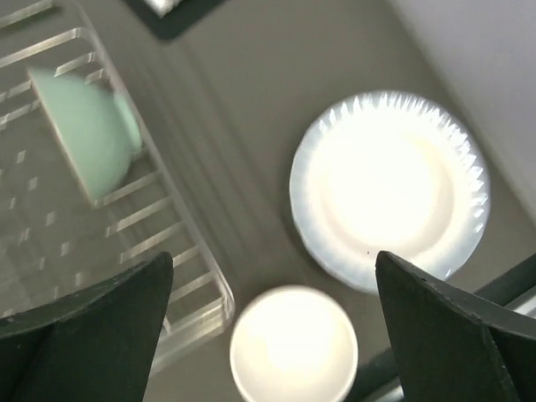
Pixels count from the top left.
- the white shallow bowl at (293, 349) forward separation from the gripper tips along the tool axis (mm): 40
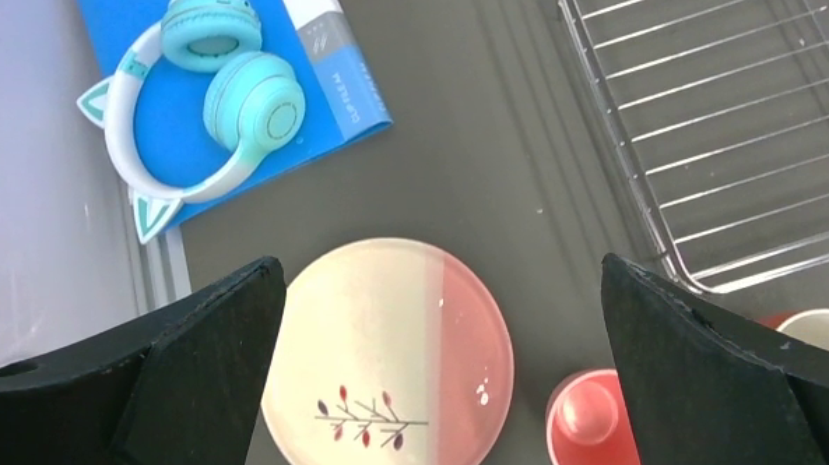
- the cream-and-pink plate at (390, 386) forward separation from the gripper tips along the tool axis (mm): 87
